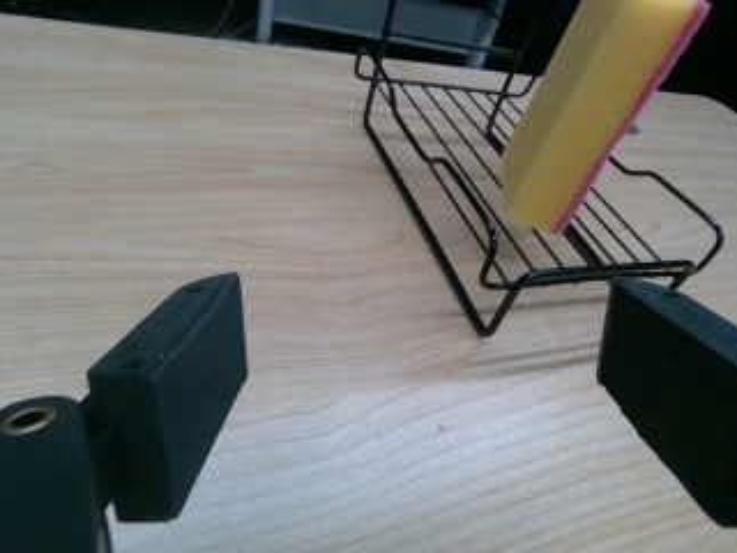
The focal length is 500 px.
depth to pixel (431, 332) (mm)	231
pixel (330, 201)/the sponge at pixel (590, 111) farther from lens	pixel (330, 201)
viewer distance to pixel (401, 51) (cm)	180.7
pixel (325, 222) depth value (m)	0.268
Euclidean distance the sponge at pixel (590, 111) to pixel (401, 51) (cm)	176.8
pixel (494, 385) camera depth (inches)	8.6
